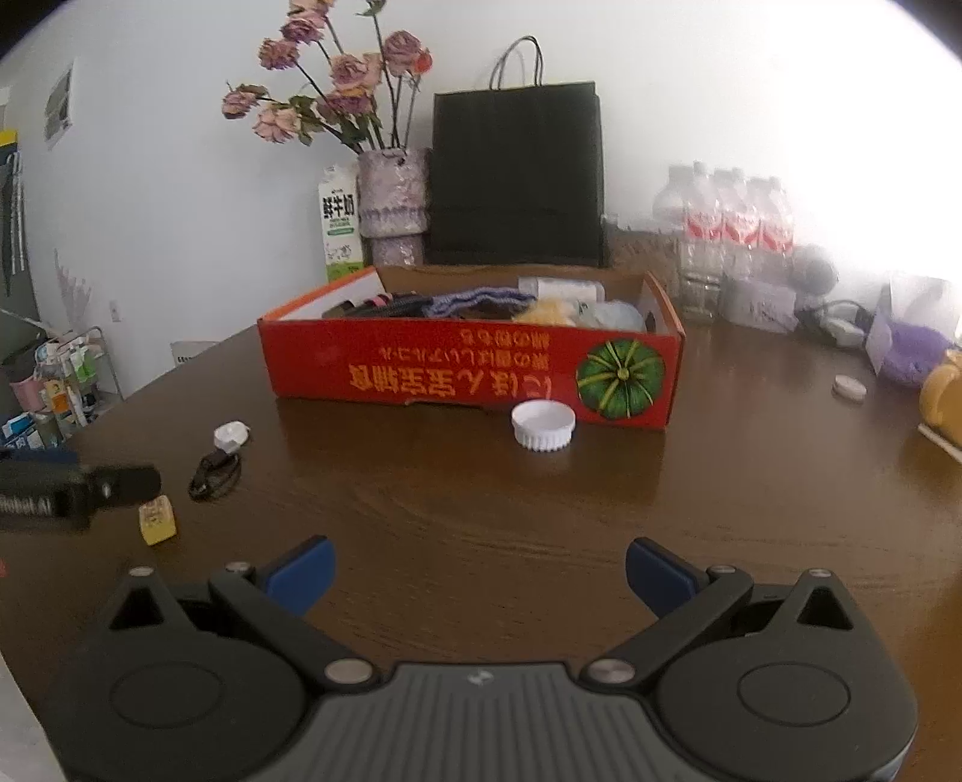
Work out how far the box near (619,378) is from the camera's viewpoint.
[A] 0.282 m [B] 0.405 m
A
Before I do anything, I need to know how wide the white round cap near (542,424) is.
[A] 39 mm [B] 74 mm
A
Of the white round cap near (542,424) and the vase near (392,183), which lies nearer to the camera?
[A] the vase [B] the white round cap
B
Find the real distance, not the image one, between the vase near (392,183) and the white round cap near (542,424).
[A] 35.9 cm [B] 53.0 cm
B
